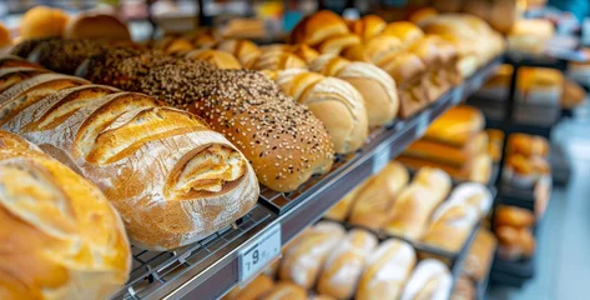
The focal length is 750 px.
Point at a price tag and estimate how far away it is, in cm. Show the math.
Location: (260, 254)
Edge pixels: (240, 281), (280, 224)
Span in the image = sqrt((280 - 240)^2 + (281 - 224)^2) = 70 px
Physical span ≈ 6.5 cm
Distance = focal length * physical span / span in the image = 750 * 6.5 / 70 = 69.6 cm
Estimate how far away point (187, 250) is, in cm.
66.5
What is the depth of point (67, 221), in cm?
55.1
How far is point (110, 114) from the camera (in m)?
0.67
